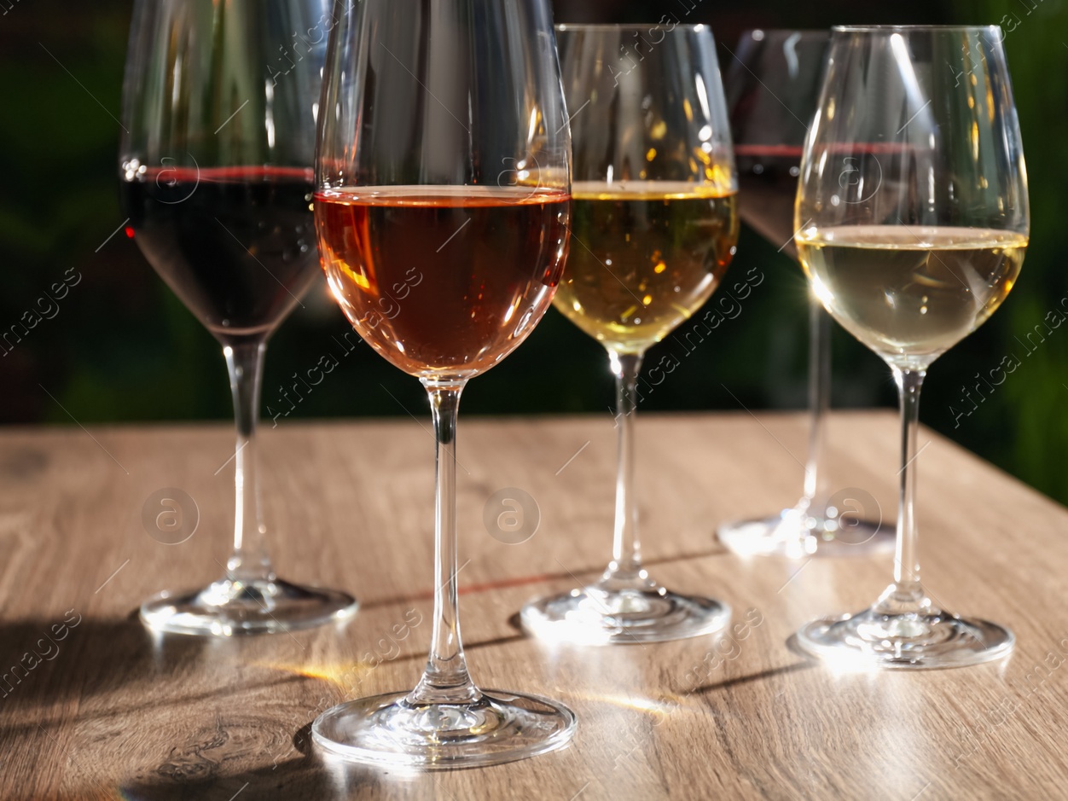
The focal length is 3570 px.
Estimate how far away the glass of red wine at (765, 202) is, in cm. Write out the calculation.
Edge pixels: (808, 32), (804, 556)
Physical span ≈ 20.6 cm
Span in the image = √((808 − 804)² + (556 − 32)²) = 524 px
Depth = focal length × physical span ÷ span in the image = 3570 × 20.6 ÷ 524 = 140.3 cm
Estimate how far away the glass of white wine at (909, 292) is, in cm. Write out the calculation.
Edge pixels: (909, 24), (909, 668)
Physical span ≈ 21.2 cm
Span in the image = 668 − 24 = 644 px
Depth = focal length × physical span ÷ span in the image = 3570 × 21.2 ÷ 644 = 117.5 cm
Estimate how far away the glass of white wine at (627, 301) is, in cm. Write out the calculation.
Edge pixels: (638, 23), (623, 644)
Physical span ≈ 21.5 cm
Span in the image = √((638 − 623)² + (644 − 23)²) = 621 px
Depth = focal length × physical span ÷ span in the image = 3570 × 21.5 ÷ 621 = 123.6 cm
